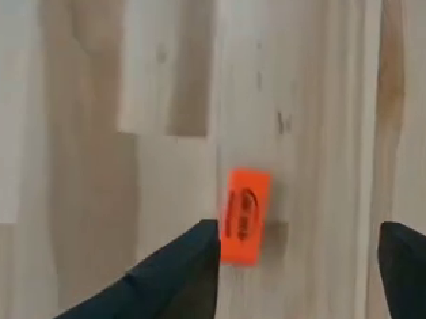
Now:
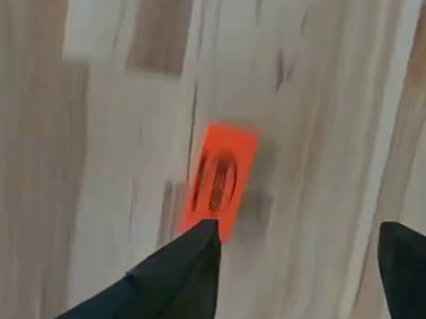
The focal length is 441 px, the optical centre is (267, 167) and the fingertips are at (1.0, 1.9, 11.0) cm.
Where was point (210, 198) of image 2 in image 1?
[239, 228]
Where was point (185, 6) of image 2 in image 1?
[205, 87]
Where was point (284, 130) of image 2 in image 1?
[289, 170]
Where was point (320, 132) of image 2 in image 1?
[317, 168]
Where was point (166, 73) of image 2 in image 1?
[195, 137]
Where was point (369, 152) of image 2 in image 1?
[358, 180]
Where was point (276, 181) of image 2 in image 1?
[288, 210]
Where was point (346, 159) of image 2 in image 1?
[340, 187]
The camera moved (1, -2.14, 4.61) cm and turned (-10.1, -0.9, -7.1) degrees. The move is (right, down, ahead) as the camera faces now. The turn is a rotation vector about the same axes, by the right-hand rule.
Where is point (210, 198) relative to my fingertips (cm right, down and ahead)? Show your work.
Match in image 1: (239, 228)
Lens distortion: small
With the camera's turn undone = (239, 228) rotated by (10.1, 0.9, 7.1) degrees = (244, 147)
Parallax in y = 147 − 198 = -51 px
Pixels from centre = 147 − 167 = -20 px
Depth = (focal length × move down − pixels from centre × move ahead) ÷ parallax = (441 × (-2.14) − (-20) × 4.61) ÷ (-51) = (-943.74 − (-92.2)) ÷ (-51) = -851.54 ÷ (-51) = 16.7 cm
Right of the camera = (x − centre x) × depth ÷ focal length = (210 − 267) × 16.7 ÷ 441 = -2.2 cm
Down from the camera = (y − centre y) × depth ÷ focal length = (198 − 167) × 16.7 ÷ 441 = 1.2 cm
From the fingertips = (right, down, depth) − fingertips = (-2.2, 1.2, 16.7) − (1.0, 1.9, 11.0) = (-3.2, -0.7, 5.7) cm
If I closed now, would that point be between the fingertips? no
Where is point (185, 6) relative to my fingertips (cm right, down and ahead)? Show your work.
Match in image 1: (205, 87)
Lens distortion: small
With the camera's turn undone = (205, 87) rotated by (10.1, 0.9, 7.1) degrees = (225, -4)
Parallax in x = 225 − 185 = 40 px
Pixels from centre = 225 − 267 = -42 px
Depth = (focal length × move right − pixels from centre × move ahead) ÷ parallax = (441 × 1 − (-42) × 4.61) ÷ 40 = (441 − (-193.62)) ÷ 40 = 634.62 ÷ 40 = 15.9 cm
Right of the camera = (x − centre x) × depth ÷ focal length = (185 − 267) × 15.9 ÷ 441 = -3.0 cm
Down from the camera = (y − centre y) × depth ÷ focal length = (6 − 167) × 15.9 ÷ 441 = -5.8 cm
From the fingertips = (right, down, depth) − fingertips = (-3.0, -5.8, 15.9) − (1.0, 1.9, 11.0) = (-4.0, -7.7, 4.9) cm
If I closed now, would that point be between the fingertips? no
